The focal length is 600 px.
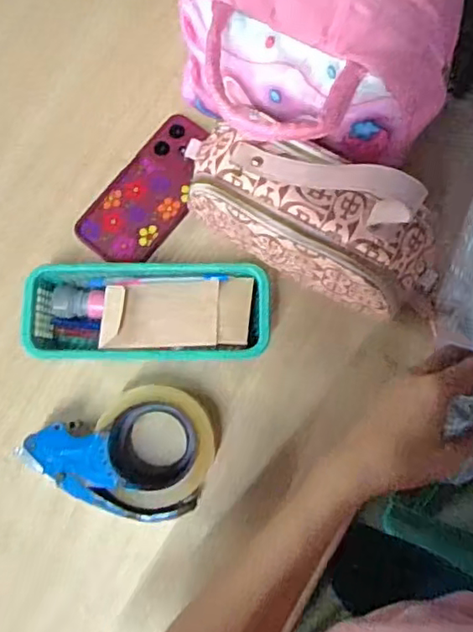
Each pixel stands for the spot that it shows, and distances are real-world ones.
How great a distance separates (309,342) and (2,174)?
37.2 cm

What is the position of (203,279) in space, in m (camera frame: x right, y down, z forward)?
(-0.031, -0.035, 0.567)

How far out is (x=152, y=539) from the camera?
574 millimetres

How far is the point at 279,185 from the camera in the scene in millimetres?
452

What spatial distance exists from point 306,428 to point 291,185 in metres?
0.254

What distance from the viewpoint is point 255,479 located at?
0.583m

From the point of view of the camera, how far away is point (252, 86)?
0.474m

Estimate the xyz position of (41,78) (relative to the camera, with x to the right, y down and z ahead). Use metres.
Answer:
(-0.218, -0.265, 0.660)

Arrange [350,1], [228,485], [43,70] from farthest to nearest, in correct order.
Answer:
[43,70] > [228,485] > [350,1]

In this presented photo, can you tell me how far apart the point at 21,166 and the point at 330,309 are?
36.2 centimetres

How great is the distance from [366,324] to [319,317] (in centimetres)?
4.7

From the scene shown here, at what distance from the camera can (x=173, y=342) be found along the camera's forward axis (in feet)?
1.805

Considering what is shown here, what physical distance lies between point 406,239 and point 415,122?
3.97 inches

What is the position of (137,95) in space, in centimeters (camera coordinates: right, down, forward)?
(-10.8, -24.0, 64.3)

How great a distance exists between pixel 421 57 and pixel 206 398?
13.95 inches

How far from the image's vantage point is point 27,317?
561 mm

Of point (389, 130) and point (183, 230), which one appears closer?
point (389, 130)

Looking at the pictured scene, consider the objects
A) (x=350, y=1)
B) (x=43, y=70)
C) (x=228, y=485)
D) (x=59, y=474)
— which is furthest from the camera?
(x=43, y=70)

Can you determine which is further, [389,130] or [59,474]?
[59,474]

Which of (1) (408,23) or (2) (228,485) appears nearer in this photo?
(1) (408,23)

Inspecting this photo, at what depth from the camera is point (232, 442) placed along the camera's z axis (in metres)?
0.586

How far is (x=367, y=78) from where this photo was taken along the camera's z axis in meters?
0.429

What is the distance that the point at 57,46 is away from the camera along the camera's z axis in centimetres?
66.6
